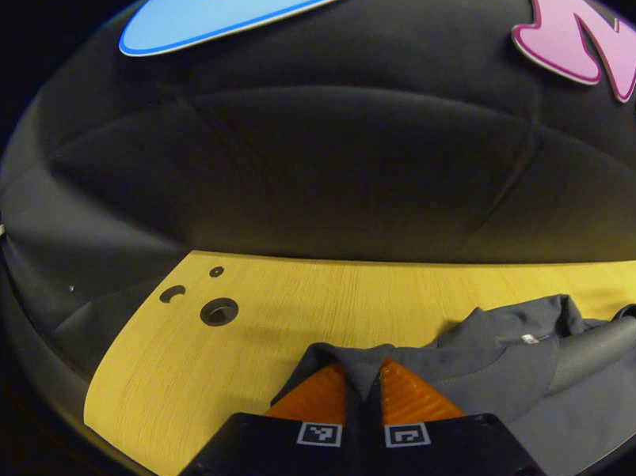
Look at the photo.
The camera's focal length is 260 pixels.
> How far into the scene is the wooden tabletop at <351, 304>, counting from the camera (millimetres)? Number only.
294
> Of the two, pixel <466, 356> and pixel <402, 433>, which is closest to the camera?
pixel <402, 433>
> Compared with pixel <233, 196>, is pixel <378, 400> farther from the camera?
No.
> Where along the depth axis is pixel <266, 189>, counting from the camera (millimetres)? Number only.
257
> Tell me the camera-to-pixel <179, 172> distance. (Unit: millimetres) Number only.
249
